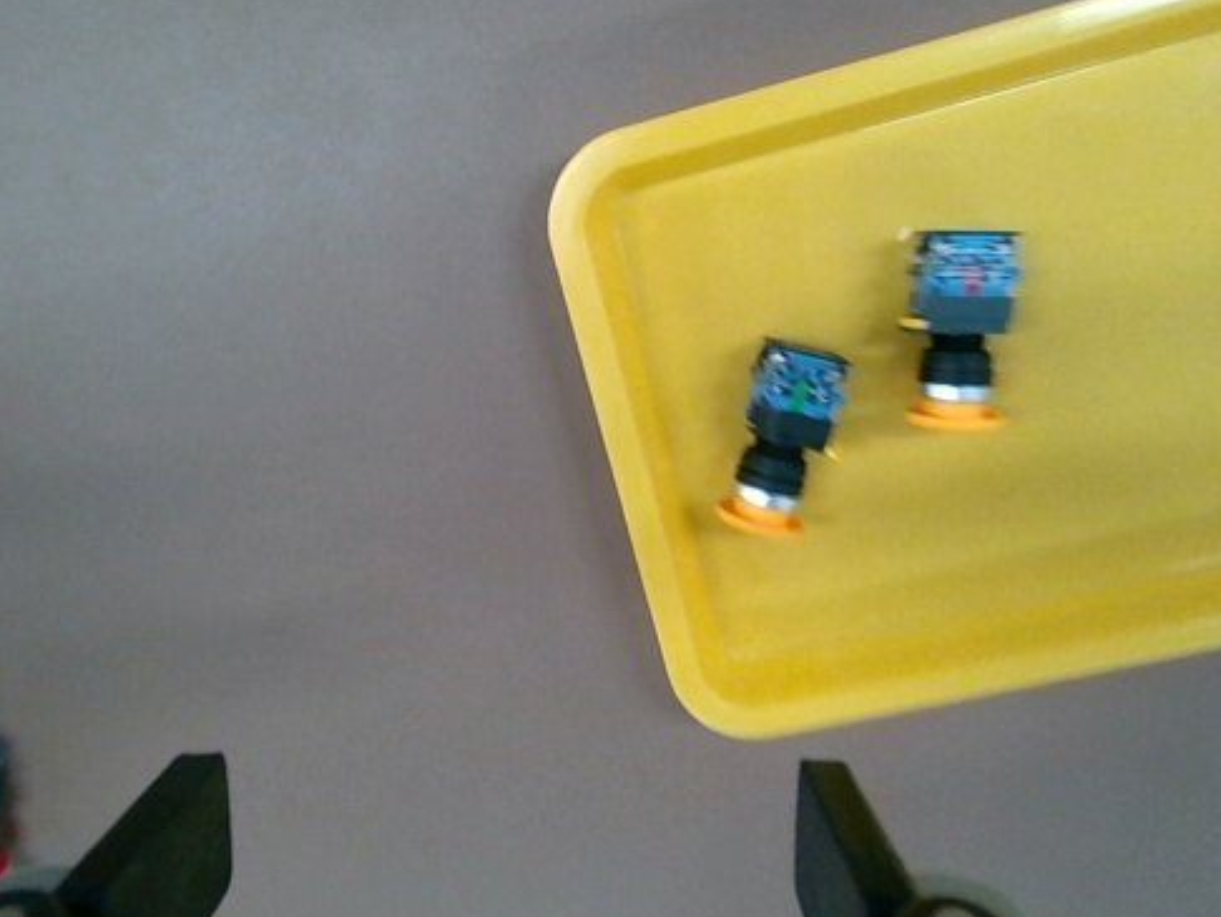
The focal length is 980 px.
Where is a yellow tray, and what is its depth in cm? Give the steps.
Position in the image: (1187, 581)
Edge pixels: (955, 37), (1127, 664)
Span in the image = √((1127 - 955)² + (664 - 37)²) = 650 px
True span ≈ 26.8 cm
Distance = focal length × true span / span in the image = 980 × 26.8 / 650 = 40.4 cm
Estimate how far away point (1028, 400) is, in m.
0.409
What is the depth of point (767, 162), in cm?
39.3
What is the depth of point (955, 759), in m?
0.452
